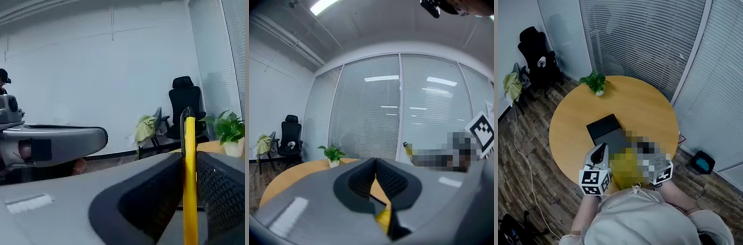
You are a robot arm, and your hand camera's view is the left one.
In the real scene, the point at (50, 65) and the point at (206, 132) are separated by 3.07 meters, point to point.
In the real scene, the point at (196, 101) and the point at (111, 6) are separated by 2.29 meters, point to point.
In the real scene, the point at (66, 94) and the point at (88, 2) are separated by 1.76 meters, point to point.
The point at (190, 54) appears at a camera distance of 2.10 meters.
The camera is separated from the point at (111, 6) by 2.36 meters.
